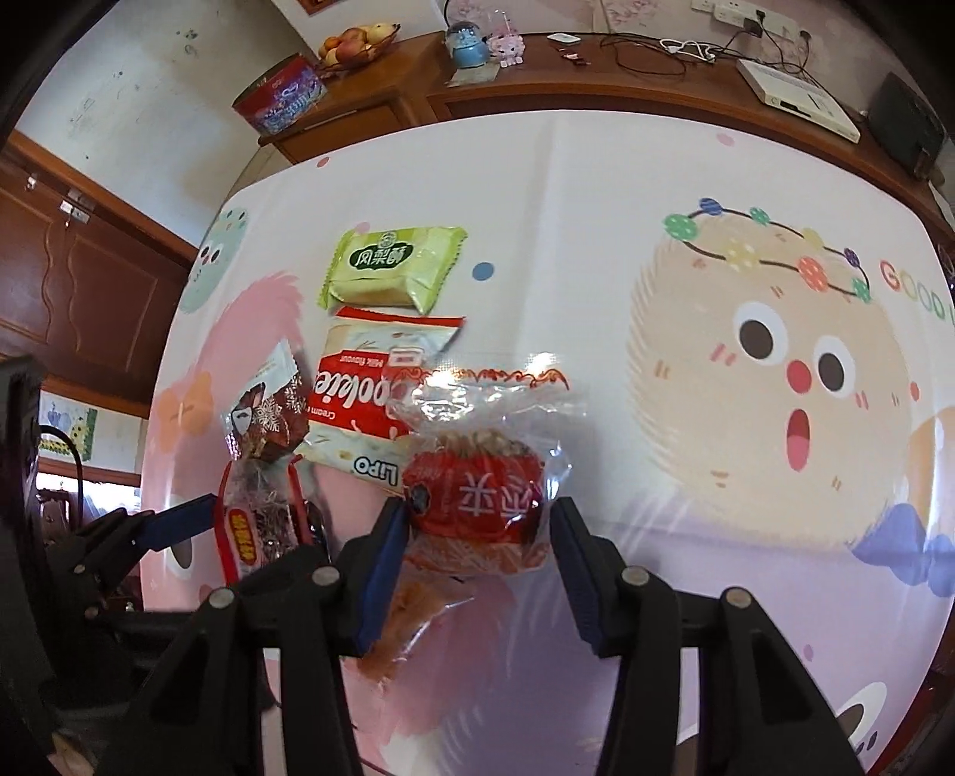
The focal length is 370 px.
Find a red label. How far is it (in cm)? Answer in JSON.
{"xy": [353, 389], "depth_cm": 14.9}
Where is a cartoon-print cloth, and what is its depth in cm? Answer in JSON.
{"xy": [747, 313], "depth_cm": 12.2}
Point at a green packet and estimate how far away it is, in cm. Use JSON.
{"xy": [399, 268], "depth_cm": 15.4}
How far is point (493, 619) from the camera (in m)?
0.13
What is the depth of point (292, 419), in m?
0.16
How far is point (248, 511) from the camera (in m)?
0.16
